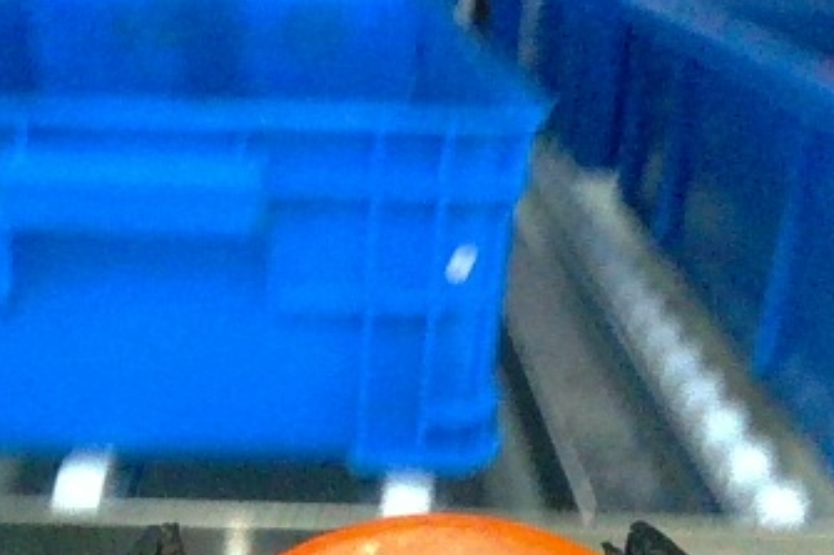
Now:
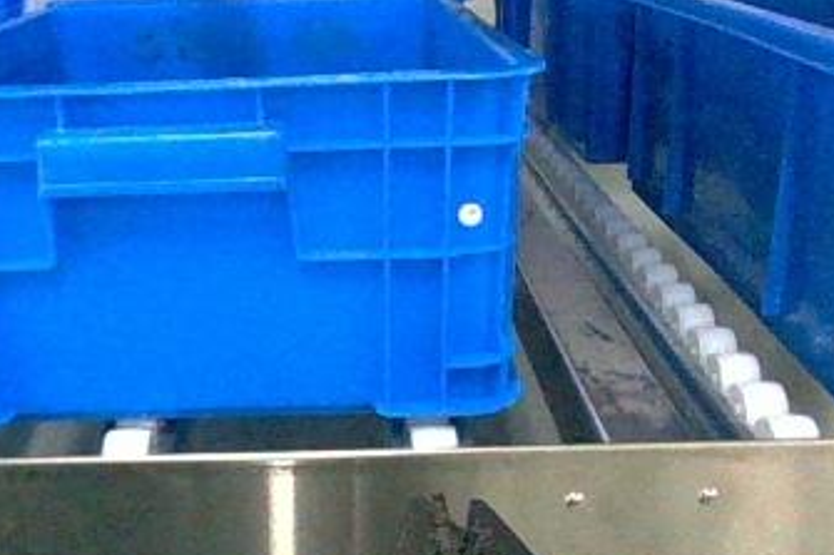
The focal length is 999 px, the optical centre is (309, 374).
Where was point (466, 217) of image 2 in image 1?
[454, 274]
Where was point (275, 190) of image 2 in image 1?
[253, 237]
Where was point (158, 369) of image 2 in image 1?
[118, 411]
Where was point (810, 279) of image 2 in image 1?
[807, 334]
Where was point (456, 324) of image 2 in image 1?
[438, 380]
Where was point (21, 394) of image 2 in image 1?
out of view
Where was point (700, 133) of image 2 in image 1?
[696, 164]
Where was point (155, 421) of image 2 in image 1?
[112, 456]
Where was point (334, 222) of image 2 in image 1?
[314, 271]
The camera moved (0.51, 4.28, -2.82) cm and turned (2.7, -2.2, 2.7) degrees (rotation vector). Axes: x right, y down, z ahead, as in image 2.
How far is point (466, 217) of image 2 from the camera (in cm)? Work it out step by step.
In image 1: (454, 274)
Lens distortion: small
Corrected for the turn = (454, 274) rotated by (-2.7, 2.2, -2.7) degrees = (489, 313)
Shift in y = 313 - 217 = 96 px
Pixels from centre = 313 - 374 = -61 px
Depth = (focal length * move down - pixels from centre * move ahead) / shift = (999 * 4.28 - (-61) * (-2.82)) / 96 = (4275.72 - 172.02) / 96 = 4103.7 / 96 = 42.7 cm
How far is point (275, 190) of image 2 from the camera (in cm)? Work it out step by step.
In image 1: (253, 237)
Lens distortion: small
Corrected for the turn = (253, 237) rotated by (-2.7, 2.2, -2.7) degrees = (286, 287)
Shift in y = 287 - 190 = 97 px
Pixels from centre = 287 - 374 = -87 px
Depth = (focal length * move down - pixels from centre * move ahead) / shift = (999 * 4.28 - (-87) * (-2.82)) / 97 = (4275.72 - 245.34) / 97 = 4030.38 / 97 = 41.6 cm
